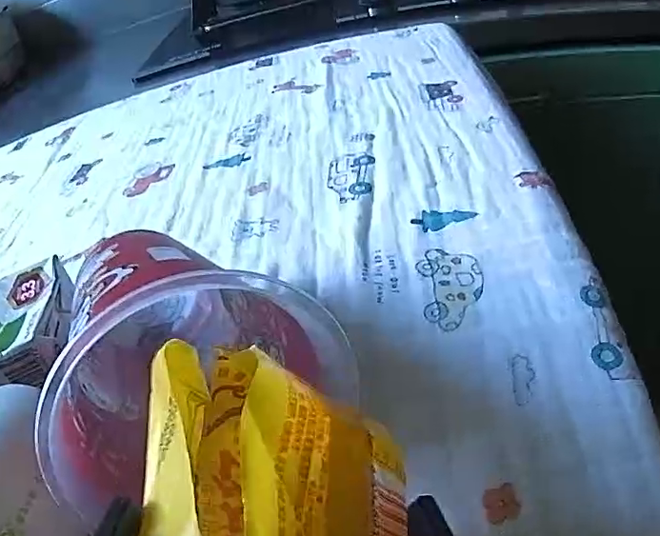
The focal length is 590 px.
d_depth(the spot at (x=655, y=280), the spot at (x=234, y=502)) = 0.687 meters
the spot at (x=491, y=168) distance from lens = 0.303 meters
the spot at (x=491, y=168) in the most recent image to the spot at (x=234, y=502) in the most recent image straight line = 0.255 meters
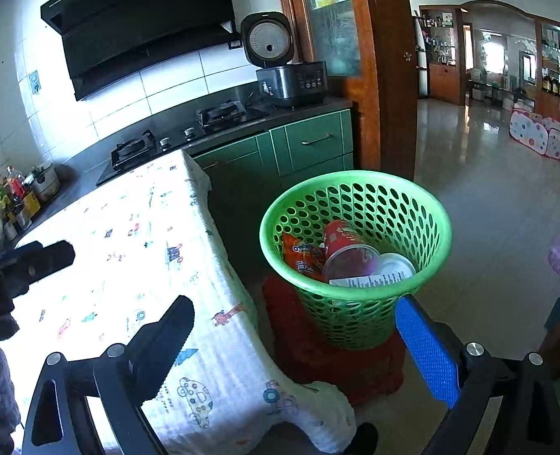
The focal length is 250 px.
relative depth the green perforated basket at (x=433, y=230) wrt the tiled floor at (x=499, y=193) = -1.108 meters
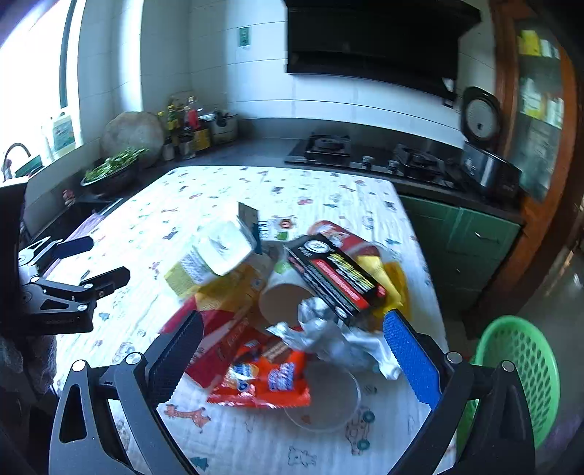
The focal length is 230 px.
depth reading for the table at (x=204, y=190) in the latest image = 0.553 meters
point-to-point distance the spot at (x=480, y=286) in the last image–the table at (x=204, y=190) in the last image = 1.276 meters
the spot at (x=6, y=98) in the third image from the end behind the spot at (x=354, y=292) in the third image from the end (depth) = 0.661 meters
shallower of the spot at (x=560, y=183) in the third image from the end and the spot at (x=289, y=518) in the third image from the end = the spot at (x=289, y=518) in the third image from the end
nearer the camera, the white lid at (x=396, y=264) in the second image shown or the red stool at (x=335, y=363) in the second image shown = the white lid
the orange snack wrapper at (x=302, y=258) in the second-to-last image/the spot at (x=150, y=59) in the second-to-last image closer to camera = the orange snack wrapper at (x=302, y=258) in the second-to-last image
